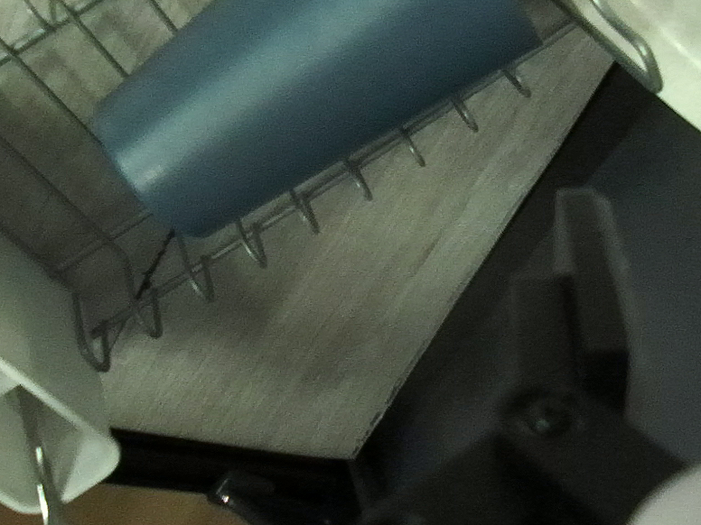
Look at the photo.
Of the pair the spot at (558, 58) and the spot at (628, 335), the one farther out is the spot at (558, 58).
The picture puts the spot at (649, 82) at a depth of 40.0cm.
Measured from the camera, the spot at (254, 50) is 32.6cm away.
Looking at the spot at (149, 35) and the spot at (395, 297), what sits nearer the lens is the spot at (149, 35).
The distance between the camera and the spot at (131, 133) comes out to 34.5cm.
